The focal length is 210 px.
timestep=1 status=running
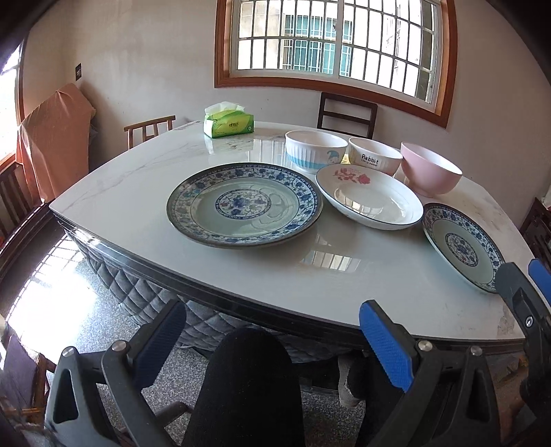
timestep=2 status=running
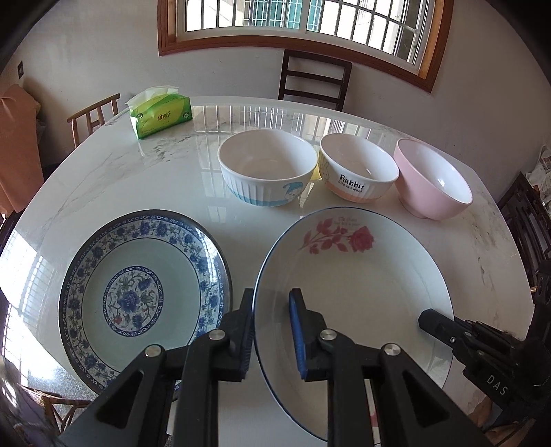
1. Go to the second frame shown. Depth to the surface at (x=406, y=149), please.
264 millimetres
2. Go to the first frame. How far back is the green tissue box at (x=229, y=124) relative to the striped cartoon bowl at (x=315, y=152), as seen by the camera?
208 millimetres
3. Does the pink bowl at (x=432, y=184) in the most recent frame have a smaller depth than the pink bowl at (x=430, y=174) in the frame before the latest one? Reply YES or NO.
YES
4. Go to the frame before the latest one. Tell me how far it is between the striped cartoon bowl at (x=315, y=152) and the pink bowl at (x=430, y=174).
218 millimetres
